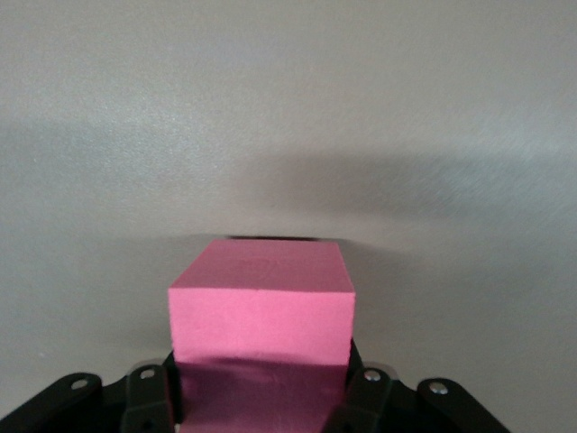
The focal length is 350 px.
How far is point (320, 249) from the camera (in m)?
0.157
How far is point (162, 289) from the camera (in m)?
0.186
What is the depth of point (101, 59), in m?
0.168
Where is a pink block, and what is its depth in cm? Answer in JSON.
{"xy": [263, 308], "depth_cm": 11.0}
